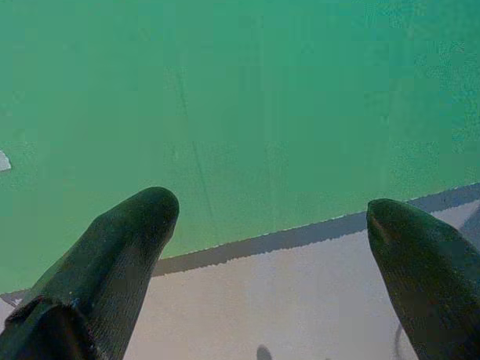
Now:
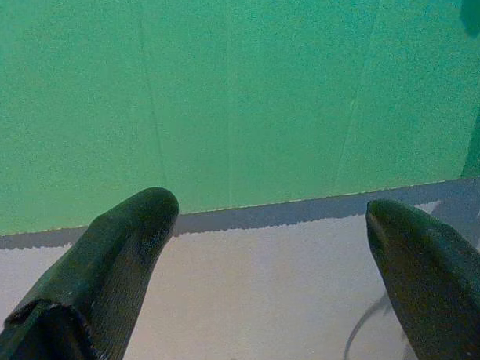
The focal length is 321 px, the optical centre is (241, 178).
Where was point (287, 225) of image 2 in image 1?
[330, 240]
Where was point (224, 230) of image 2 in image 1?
[269, 251]
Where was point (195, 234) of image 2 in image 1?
[241, 258]
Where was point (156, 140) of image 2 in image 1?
[199, 178]
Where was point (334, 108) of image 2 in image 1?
[372, 123]
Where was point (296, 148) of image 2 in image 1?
[336, 166]
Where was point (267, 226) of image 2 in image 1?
[312, 242]
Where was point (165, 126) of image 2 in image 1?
[207, 163]
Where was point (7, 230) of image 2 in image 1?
hidden
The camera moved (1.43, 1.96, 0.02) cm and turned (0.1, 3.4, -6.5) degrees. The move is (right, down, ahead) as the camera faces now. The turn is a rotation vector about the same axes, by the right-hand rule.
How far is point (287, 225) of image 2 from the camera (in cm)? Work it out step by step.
In image 1: (330, 240)
Lens distortion: small
Corrected for the turn = (330, 240) rotated by (-0.1, -3.4, 6.5) degrees = (302, 248)
Disparity in y = 248 - 225 = 23 px
Pixels from centre = 248 - 178 = 70 px
Depth = (focal length · move down - pixels from centre · move ahead) / disparity = (321 · 1.96 - 70 · 0.02) / 23 = (629.16 - 1.4) / 23 = 627.76 / 23 = 27.3 cm
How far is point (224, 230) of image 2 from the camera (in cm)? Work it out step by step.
In image 1: (269, 251)
Lens distortion: small
Corrected for the turn = (269, 251) rotated by (-0.1, -3.4, 6.5) degrees = (241, 253)
Disparity in y = 253 - 230 = 23 px
Pixels from centre = 253 - 178 = 75 px
Depth = (focal length · move down - pixels from centre · move ahead) / disparity = (321 · 1.96 - 75 · 0.02) / 23 = (629.16 - 1.5) / 23 = 627.66 / 23 = 27.3 cm
